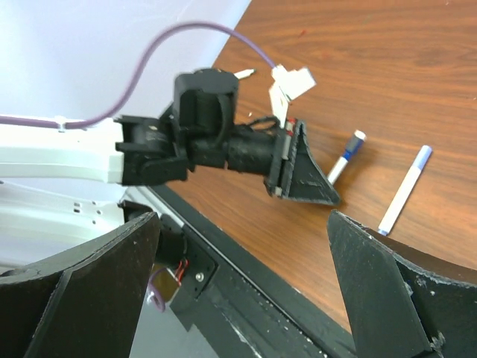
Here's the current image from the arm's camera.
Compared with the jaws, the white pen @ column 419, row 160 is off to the right.
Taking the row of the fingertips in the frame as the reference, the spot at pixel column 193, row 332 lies below it.
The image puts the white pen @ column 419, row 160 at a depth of 35.2 cm.
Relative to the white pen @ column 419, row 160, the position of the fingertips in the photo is lower.
